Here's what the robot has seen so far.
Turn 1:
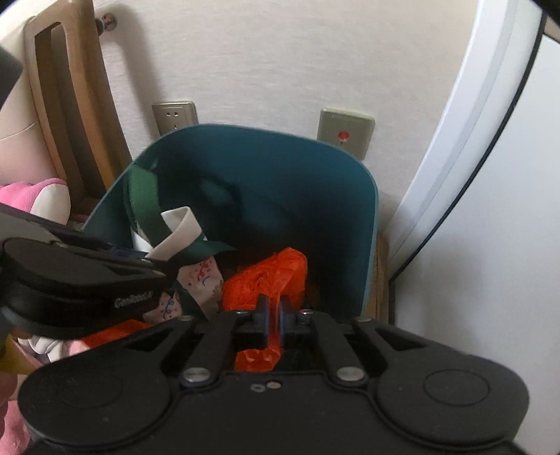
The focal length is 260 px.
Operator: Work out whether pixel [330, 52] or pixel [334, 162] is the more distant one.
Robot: pixel [330, 52]
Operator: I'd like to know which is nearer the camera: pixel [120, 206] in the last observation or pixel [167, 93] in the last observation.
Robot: pixel [120, 206] in the last observation
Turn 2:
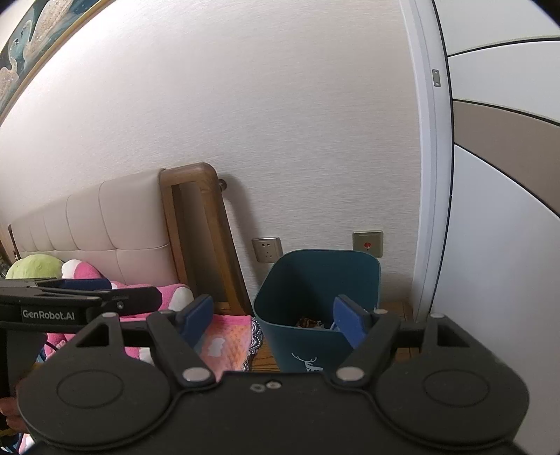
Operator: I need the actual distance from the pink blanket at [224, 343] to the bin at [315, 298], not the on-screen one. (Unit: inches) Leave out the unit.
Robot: 12.3
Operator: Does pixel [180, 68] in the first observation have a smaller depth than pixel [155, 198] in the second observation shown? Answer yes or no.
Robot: Yes
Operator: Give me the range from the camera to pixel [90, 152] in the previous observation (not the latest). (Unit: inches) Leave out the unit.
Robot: 15.9
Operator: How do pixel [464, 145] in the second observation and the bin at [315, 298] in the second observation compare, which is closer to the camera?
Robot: pixel [464, 145] in the second observation
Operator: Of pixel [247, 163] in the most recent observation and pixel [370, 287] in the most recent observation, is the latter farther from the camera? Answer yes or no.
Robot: No
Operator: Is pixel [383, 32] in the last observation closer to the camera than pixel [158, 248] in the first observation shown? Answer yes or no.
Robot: No
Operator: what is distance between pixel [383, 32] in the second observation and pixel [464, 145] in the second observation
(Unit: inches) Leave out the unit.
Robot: 12.5
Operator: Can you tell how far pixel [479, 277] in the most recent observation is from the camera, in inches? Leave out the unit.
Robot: 13.7
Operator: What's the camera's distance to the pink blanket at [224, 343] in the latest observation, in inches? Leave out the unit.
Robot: 28.3
